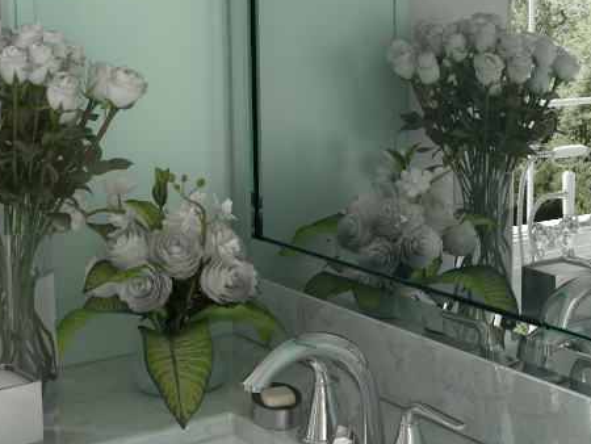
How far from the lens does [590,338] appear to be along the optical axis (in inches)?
61.4

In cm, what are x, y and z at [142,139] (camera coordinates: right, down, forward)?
(-29, -16, 223)

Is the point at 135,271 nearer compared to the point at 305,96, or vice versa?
the point at 135,271

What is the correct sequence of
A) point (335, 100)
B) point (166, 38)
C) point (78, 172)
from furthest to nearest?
point (166, 38) > point (335, 100) > point (78, 172)

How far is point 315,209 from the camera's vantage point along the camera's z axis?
6.94 feet

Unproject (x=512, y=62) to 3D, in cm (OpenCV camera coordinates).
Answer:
(31, -23, 162)

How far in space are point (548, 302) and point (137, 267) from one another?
682 mm

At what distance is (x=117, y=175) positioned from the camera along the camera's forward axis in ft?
7.28

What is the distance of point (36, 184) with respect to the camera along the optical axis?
73.9 inches

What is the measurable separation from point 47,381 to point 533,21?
0.98 m

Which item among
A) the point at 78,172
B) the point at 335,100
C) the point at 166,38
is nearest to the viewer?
the point at 78,172

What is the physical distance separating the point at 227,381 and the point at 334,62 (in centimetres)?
59

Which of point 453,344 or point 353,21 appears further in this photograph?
point 353,21

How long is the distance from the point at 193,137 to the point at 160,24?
228 millimetres

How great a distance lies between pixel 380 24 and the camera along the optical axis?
6.18ft

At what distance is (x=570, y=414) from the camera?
62.7 inches

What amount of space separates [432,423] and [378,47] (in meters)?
0.61

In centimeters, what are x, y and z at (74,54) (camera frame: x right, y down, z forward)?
(-35, -27, 191)

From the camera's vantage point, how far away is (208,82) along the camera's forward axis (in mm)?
2287

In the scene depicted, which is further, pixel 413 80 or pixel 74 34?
pixel 74 34

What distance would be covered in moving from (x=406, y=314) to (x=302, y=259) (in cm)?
32

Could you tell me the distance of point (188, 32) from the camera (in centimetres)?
225

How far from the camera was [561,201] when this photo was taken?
1.58 metres
